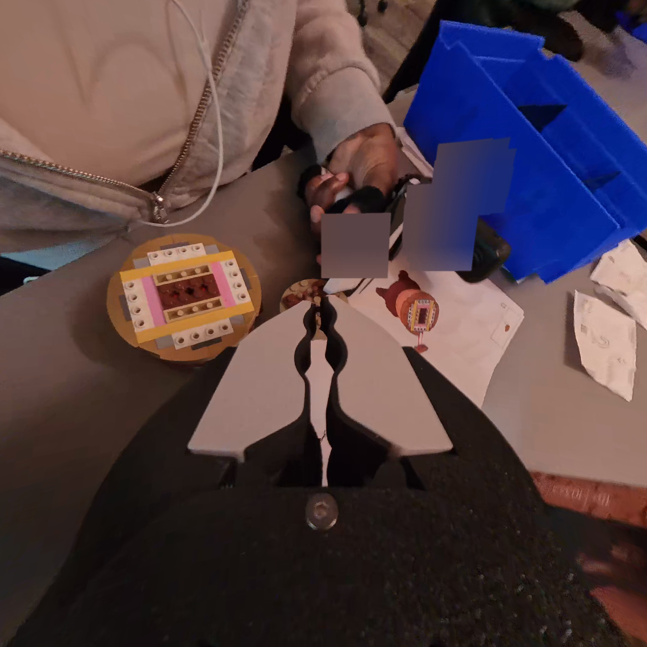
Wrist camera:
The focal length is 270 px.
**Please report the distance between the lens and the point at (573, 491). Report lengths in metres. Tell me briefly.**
The estimated depth of the point at (573, 491) from the camera is 0.182 metres.

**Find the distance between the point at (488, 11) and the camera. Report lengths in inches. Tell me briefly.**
From the lens, the point at (488, 11) is about 22.4 inches away.

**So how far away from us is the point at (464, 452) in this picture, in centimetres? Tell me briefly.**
From the viewpoint of this photo, the point at (464, 452) is 6.3 centimetres away.

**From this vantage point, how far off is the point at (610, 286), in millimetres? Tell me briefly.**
The point at (610, 286) lies at roughly 380 millimetres from the camera.

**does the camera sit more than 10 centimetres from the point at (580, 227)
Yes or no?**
Yes.

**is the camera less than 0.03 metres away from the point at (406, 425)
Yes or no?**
No.

